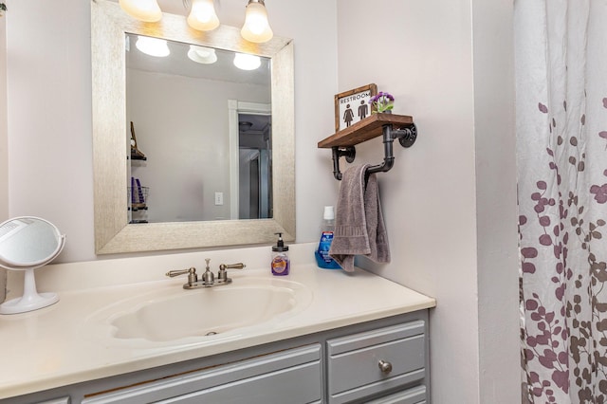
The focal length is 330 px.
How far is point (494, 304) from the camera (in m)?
0.779
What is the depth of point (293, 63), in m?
1.217
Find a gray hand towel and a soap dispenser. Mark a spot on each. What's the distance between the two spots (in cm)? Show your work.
Gray hand towel: at (358, 221), depth ≈ 101.6 cm
Soap dispenser: at (280, 257), depth ≈ 111.0 cm
Gap across the image ≈ 27.9 cm
Depth gap = 111.0 − 101.6 = 9.4 cm
Total distance = √(gap across the image² + depth gap²) = √(27.9² + 9.4²) = 29.4 cm
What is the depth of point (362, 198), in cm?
101.5
